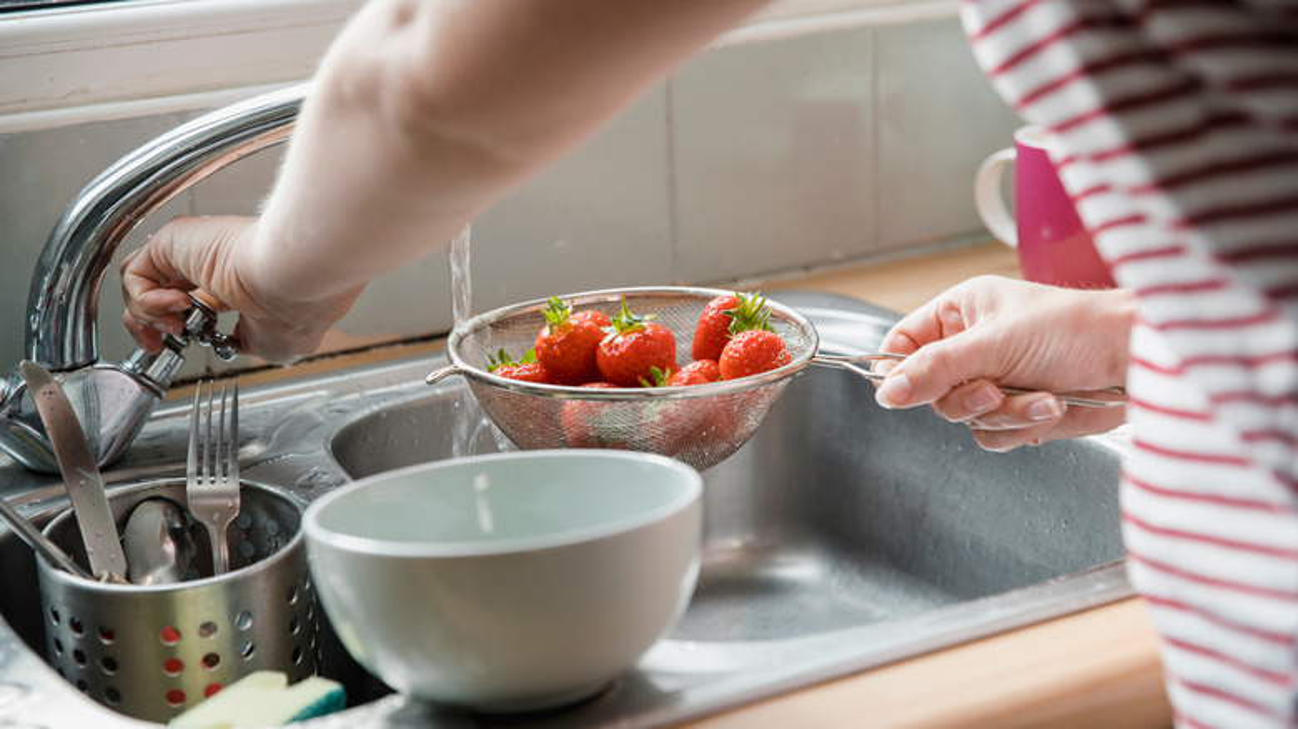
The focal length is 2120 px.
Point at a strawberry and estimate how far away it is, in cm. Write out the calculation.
Pixel: (568, 345)
Edges: (556, 297), (578, 383)
Size in pixels = √((578 - 556)² + (383 - 297)²) = 89 px
True size ≈ 4.6 cm
Depth = focal length × true size / size in pixels = 2120 × 4.6 / 89 = 109.6 cm
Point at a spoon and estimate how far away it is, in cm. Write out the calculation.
Pixel: (157, 543)
Edges: (157, 496), (157, 583)
Size in pixels = 583 - 496 = 87 px
True size ≈ 4.2 cm
Depth = focal length × true size / size in pixels = 2120 × 4.2 / 87 = 102.3 cm
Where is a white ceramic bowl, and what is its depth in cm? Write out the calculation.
Pixel: (506, 573)
Edges: (320, 593), (696, 550)
Size in pixels = √((696 - 320)² + (593 - 550)²) = 378 px
True size ≈ 14.3 cm
Depth = focal length × true size / size in pixels = 2120 × 14.3 / 378 = 80.2 cm
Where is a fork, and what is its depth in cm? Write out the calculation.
Pixel: (215, 470)
Edges: (212, 381), (215, 573)
Size in pixels = √((215 - 212)² + (573 - 381)²) = 192 px
True size ≈ 9.2 cm
Depth = focal length × true size / size in pixels = 2120 × 9.2 / 192 = 101.6 cm
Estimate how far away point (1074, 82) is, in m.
0.700
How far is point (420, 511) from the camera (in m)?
0.857
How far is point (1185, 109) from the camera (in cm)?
68.8
